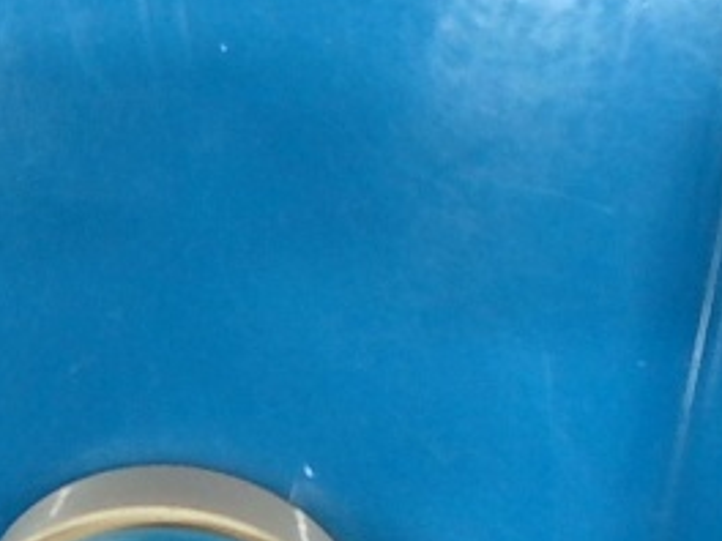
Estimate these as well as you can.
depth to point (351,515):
5.9 inches
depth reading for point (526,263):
5.6 inches
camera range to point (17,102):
5.3 inches
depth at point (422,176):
5.5 inches
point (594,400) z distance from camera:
5.8 inches
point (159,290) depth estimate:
5.5 inches
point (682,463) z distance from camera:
5.8 inches
